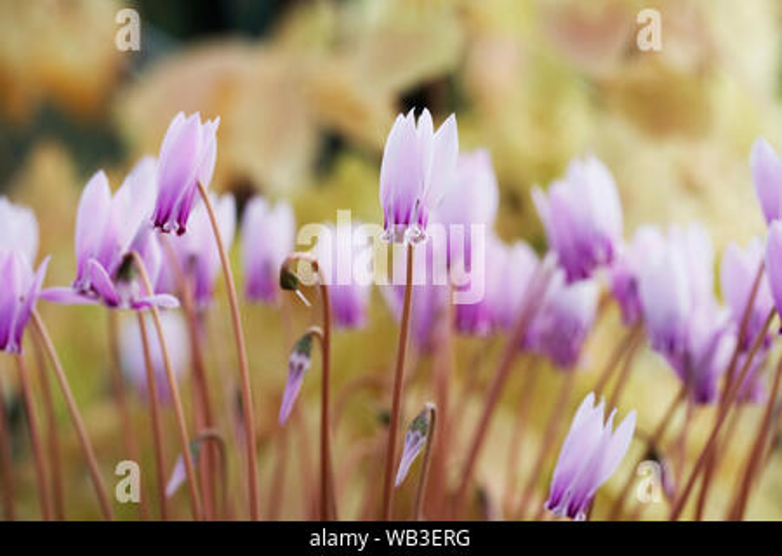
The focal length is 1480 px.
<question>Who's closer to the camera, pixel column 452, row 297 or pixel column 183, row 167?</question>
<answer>Pixel column 183, row 167.</answer>
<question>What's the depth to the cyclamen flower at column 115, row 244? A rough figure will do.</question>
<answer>0.28 m.</answer>
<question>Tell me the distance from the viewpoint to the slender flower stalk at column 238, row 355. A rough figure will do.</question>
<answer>0.28 m.</answer>
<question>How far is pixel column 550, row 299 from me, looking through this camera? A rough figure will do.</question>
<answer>0.35 m.</answer>
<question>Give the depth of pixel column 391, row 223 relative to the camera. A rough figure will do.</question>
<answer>0.27 m.</answer>
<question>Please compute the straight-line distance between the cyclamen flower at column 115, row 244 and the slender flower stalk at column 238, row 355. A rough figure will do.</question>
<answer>0.03 m.</answer>
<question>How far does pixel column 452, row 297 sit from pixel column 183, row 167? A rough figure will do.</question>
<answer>0.10 m.</answer>
